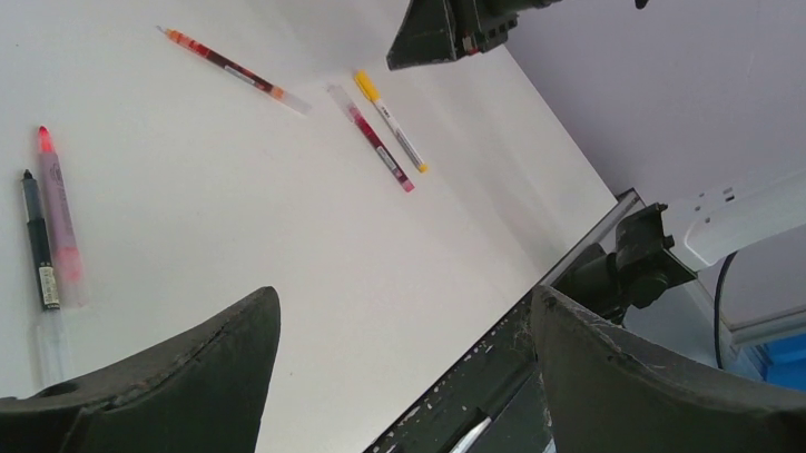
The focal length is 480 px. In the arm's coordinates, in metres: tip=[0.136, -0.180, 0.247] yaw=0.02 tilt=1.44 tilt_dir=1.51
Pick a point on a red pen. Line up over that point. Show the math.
Red pen: pixel (336, 92)
Where the gripper would land: (218, 419)
Gap right in the picture ≈ 0.059 m
Gap up in the picture ≈ 0.352 m
Picture right, in the arm's axes = (cos(yaw), sin(yaw)) = (cos(0.02), sin(0.02)) = (1.000, 0.020)
Picture up, in the arm's axes = (-sin(yaw), cos(yaw)) = (-0.020, 1.000)
Move = gap right · picture right + gap up · picture up = 0.059 · (1.000, 0.020) + 0.352 · (-0.020, 1.000) = (0.052, 0.353) m
Target = tip + move = (0.136, -0.180) + (0.052, 0.353) = (0.188, 0.173) m
Length of the move = √(0.052² + 0.353²) = 0.357 m
Already lined up (within 0.02 m)? 0.357 ≥ 0.02, so no
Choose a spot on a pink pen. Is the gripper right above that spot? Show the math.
Pink pen: pixel (68, 263)
Where the gripper would land: (218, 419)
Gap right in the picture ≈ -0.115 m
Gap up in the picture ≈ 0.087 m
Picture right, in the arm's axes = (cos(yaw), sin(yaw)) = (cos(0.02), sin(0.02)) = (1.000, 0.020)
Picture up, in the arm's axes = (-sin(yaw), cos(yaw)) = (-0.020, 1.000)
Move = gap right · picture right + gap up · picture up = -0.115 · (1.000, 0.020) + 0.087 · (-0.020, 1.000) = (-0.117, 0.085) m
Target = tip + move = (0.136, -0.180) + (-0.117, 0.085) = (0.019, -0.095) m
Length of the move = √((-0.117)² + 0.085²) = 0.145 m
Lined up (within 0.02 m)? 0.145 ≥ 0.02, so no
